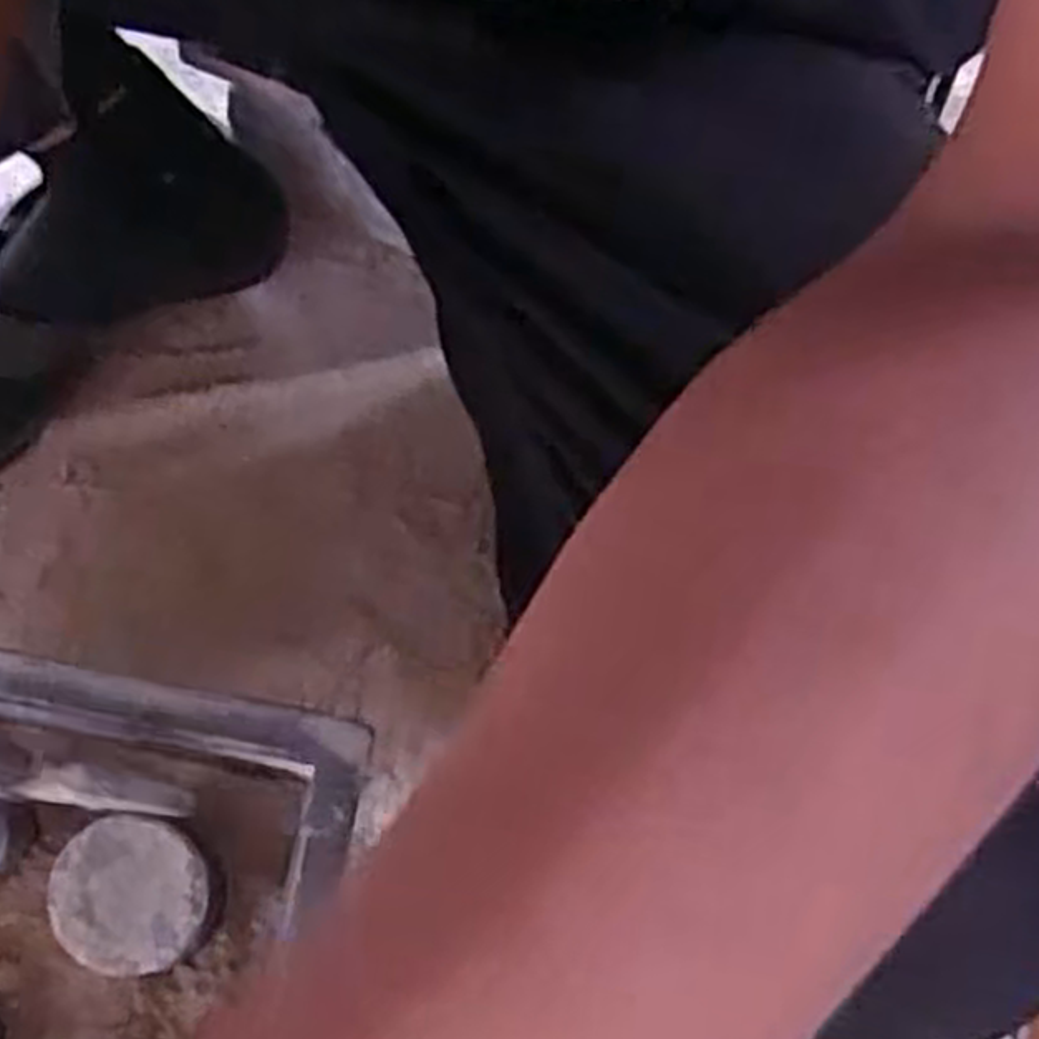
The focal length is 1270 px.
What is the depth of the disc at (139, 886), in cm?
49.8
